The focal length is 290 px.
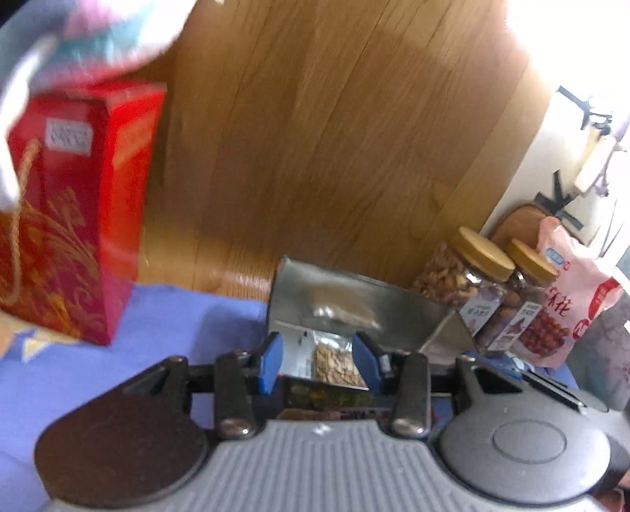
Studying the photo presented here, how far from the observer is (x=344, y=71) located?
208mm

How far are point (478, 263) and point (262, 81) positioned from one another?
28.2 centimetres

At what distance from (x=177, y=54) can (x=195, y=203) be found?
14.7cm

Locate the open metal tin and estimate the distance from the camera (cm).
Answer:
(354,303), 24.9 cm

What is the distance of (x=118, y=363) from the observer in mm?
180

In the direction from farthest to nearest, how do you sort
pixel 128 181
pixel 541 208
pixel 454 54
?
1. pixel 541 208
2. pixel 454 54
3. pixel 128 181

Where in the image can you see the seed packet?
(339, 364)

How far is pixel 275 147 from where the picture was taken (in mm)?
246

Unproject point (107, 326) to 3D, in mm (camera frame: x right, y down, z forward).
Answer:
(-165, 43, 178)

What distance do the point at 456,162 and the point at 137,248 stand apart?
33.9 cm

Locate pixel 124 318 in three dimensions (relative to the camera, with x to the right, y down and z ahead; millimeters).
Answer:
(-176, 43, 216)

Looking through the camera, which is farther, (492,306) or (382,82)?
(492,306)

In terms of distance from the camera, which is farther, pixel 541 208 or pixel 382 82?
pixel 541 208

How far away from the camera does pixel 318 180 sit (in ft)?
0.908

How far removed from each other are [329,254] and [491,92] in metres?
0.265

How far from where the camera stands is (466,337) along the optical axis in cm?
26.3

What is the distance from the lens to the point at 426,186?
11.89 inches

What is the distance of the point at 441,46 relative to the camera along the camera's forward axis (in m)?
0.194

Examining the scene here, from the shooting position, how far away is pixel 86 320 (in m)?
0.168
